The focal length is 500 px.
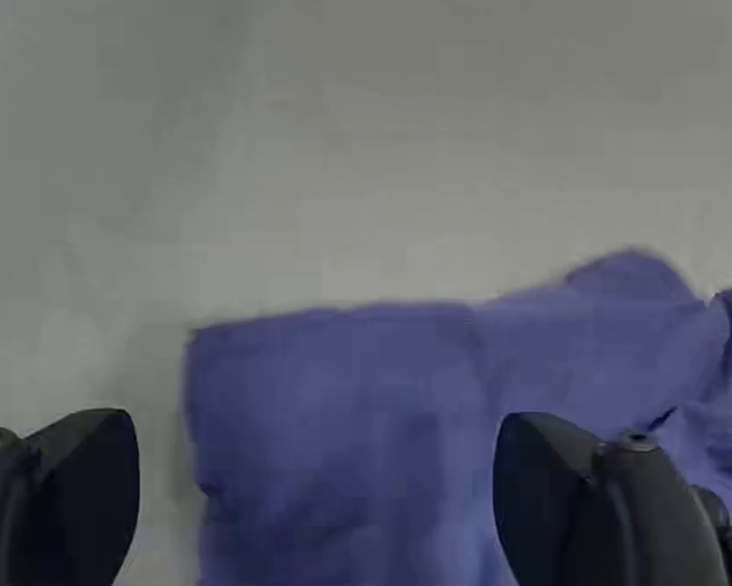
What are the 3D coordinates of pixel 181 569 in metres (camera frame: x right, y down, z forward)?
(-0.064, 0.106, 0.163)

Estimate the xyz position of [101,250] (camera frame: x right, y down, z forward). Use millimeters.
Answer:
(-107, -14, 185)

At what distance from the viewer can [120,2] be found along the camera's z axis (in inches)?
8.37

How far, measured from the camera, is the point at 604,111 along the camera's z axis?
261mm

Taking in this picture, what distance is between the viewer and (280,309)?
0.196 meters

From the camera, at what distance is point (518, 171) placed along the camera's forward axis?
23.6 cm

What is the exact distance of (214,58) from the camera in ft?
0.710

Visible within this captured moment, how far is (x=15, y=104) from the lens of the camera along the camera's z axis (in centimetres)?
18.8

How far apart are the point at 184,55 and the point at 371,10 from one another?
10.6 centimetres

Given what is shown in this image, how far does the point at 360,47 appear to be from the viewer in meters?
0.236

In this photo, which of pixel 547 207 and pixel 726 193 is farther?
pixel 726 193

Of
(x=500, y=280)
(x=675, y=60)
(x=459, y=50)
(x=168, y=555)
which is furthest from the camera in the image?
(x=675, y=60)

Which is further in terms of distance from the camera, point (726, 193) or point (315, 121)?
point (726, 193)

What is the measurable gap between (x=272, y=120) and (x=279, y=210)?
45mm

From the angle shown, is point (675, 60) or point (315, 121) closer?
point (315, 121)

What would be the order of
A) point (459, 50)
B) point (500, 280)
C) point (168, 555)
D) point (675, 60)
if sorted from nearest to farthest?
point (168, 555)
point (500, 280)
point (459, 50)
point (675, 60)

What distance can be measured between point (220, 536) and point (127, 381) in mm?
66

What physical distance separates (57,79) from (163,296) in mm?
124

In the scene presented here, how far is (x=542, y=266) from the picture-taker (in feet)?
0.741

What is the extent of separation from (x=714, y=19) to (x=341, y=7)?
1.133ft

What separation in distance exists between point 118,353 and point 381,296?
0.349ft

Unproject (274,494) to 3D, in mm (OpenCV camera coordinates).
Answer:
(-30, 70, 164)

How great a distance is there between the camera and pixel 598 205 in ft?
0.794
